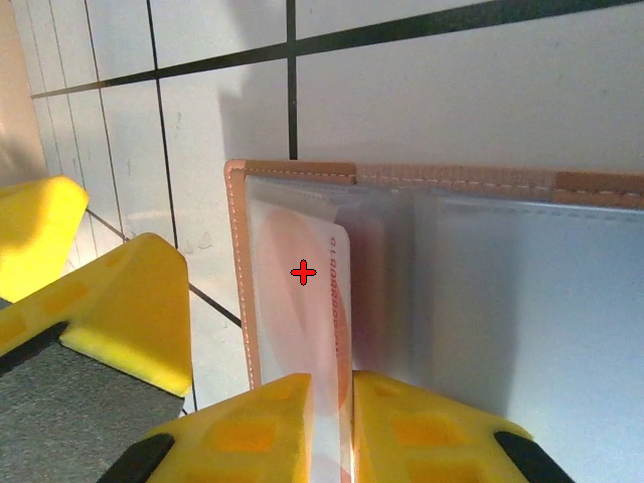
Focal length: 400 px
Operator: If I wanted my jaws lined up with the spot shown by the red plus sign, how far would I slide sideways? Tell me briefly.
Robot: Maybe 0.7 cm left.
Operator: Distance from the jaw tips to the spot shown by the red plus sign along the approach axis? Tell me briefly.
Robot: Approximately 2.5 cm.
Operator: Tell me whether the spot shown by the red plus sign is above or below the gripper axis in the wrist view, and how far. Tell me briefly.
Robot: Around 1.8 cm up, I think.
